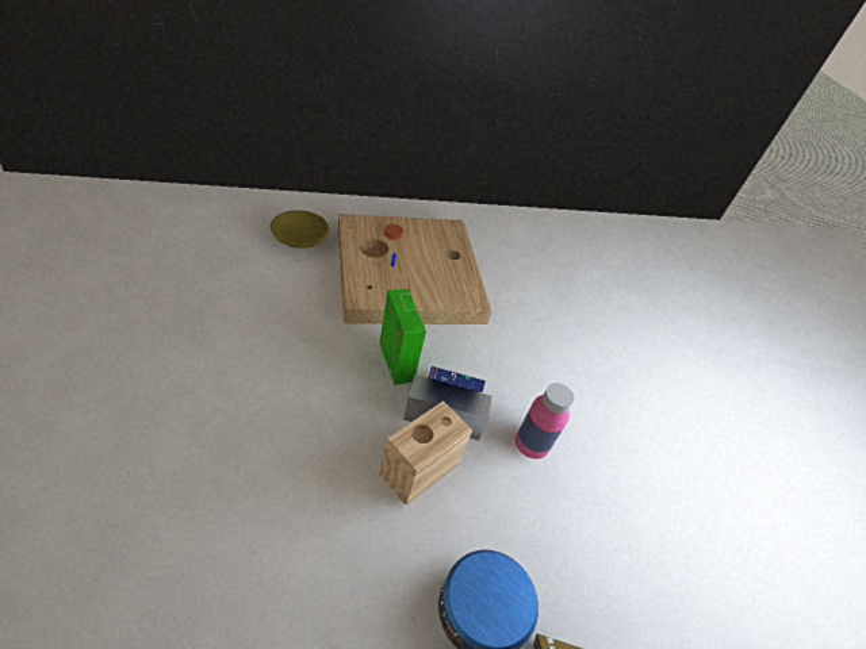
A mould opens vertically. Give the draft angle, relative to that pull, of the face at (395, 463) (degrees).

roughly 0 deg

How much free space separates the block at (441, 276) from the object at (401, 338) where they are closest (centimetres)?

roughly 3.0 centimeters

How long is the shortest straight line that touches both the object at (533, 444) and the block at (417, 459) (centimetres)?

roughly 7.6 centimeters

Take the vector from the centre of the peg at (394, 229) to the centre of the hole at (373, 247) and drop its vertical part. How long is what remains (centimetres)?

roughly 4.7 centimeters

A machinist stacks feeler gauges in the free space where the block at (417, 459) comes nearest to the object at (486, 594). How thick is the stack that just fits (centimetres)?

roughly 7.7 centimeters

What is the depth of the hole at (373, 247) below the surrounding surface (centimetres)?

roughly 2.2 centimeters

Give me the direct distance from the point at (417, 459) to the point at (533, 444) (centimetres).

roughly 15.3 centimeters

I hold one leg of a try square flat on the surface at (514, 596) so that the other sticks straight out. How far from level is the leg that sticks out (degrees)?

roughly 90 deg

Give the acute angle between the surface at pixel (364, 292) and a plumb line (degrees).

roughly 87 deg

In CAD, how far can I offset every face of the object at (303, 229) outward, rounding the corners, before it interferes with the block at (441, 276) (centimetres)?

roughly 1.5 centimeters

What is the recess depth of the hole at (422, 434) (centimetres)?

roughly 1.2 centimeters

